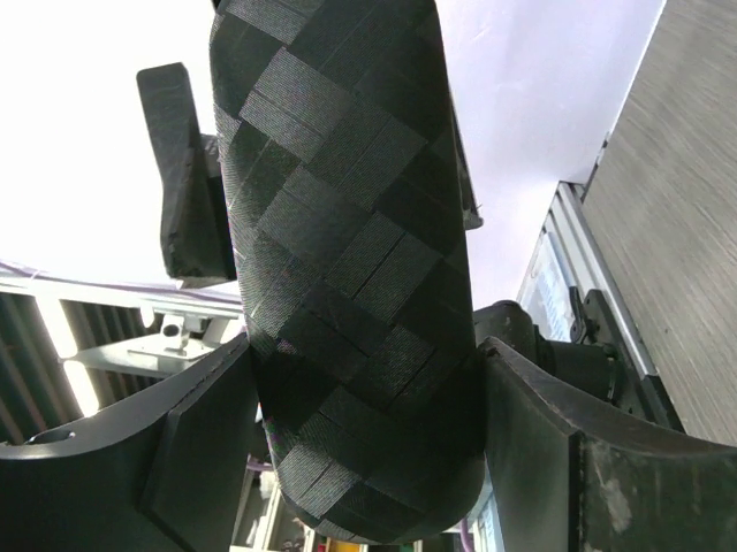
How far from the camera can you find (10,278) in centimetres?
87.2

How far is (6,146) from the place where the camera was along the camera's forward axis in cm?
72.8

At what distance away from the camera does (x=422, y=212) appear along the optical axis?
0.389 ft

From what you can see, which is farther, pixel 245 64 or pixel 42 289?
pixel 42 289

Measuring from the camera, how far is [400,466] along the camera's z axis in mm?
127

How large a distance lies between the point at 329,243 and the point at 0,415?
3.54 meters

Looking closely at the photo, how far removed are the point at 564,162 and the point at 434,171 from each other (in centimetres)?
60.0

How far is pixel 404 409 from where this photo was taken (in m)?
0.12

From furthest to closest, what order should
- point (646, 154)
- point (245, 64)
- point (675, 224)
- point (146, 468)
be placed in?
point (646, 154)
point (675, 224)
point (245, 64)
point (146, 468)

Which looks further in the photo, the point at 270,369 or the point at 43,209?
the point at 43,209

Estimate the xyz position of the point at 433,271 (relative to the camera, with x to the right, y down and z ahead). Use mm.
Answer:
(16, -1, 121)

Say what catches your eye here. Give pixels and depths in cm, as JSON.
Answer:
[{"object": "case", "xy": [343, 207], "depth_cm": 11.9}]

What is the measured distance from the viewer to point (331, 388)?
0.412 ft

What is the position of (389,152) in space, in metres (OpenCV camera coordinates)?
(0.005, -0.029, 0.117)

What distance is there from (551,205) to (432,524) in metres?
0.64

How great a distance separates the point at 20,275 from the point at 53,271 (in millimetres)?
57

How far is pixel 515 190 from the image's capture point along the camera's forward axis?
68.7 cm

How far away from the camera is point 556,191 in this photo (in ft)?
2.23
